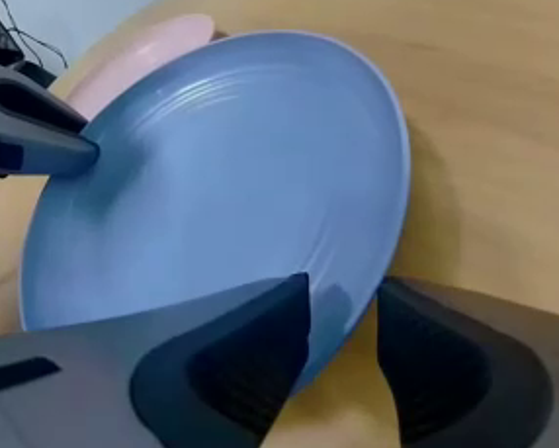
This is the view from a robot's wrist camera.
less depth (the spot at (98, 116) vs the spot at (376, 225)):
the spot at (376, 225)
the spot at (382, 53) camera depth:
23 cm
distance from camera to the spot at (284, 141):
17 cm
